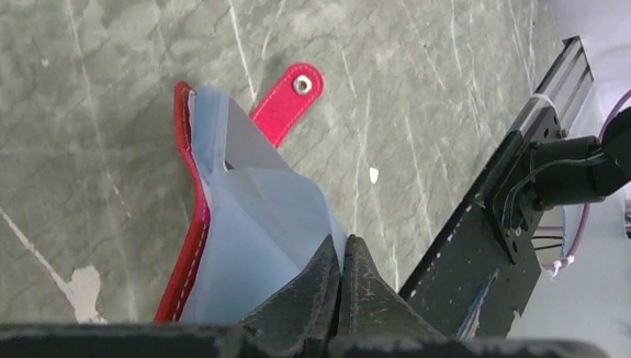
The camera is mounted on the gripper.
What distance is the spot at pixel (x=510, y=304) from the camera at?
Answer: 39.7 centimeters
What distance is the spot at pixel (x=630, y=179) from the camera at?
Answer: 35.5 centimeters
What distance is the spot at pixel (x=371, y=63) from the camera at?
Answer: 31.6 centimeters
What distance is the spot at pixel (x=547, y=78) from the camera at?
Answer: 53.2 centimeters
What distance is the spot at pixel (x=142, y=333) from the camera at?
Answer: 3.5 centimeters
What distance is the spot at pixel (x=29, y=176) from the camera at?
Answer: 18.0 centimeters
